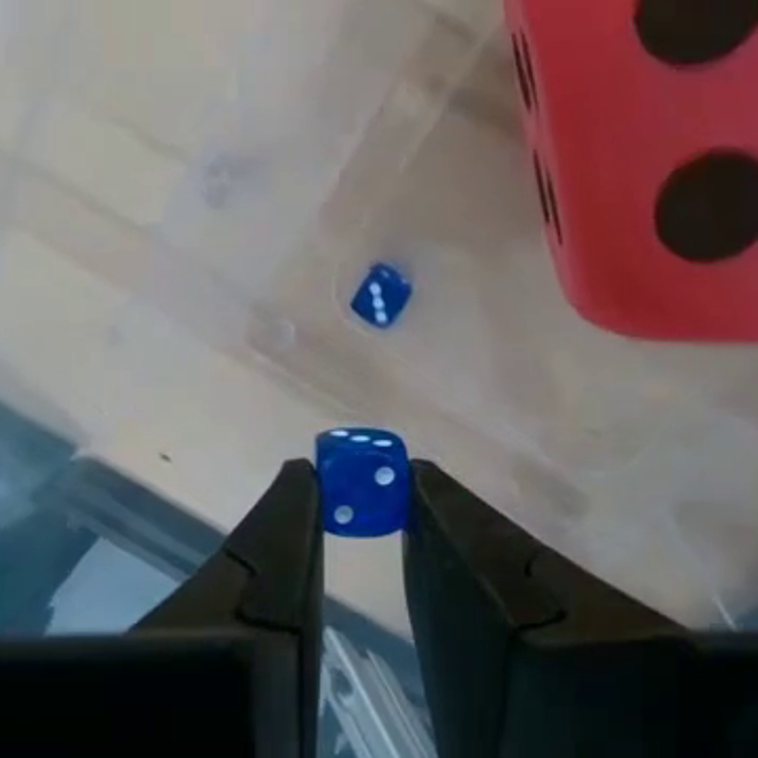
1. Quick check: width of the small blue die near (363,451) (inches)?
0.5 in.
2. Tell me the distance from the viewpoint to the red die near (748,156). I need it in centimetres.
10.1 cm.
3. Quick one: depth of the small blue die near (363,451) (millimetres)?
99 mm.
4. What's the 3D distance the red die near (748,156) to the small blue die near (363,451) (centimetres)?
7.2 cm.
